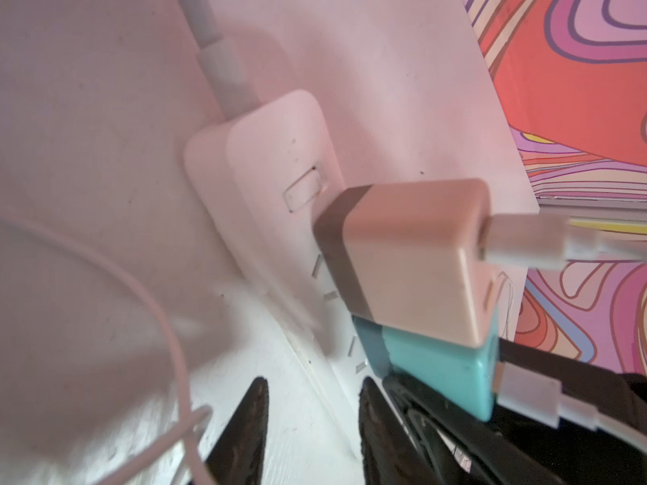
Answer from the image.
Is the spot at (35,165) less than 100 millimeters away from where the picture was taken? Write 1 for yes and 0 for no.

1

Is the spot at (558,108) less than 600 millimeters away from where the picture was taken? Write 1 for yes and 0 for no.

1

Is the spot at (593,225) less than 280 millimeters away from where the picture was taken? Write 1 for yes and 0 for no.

0

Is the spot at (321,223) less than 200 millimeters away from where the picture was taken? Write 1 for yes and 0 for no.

1

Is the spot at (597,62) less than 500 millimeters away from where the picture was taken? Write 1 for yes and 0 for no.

1

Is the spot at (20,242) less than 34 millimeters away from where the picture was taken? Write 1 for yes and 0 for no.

0

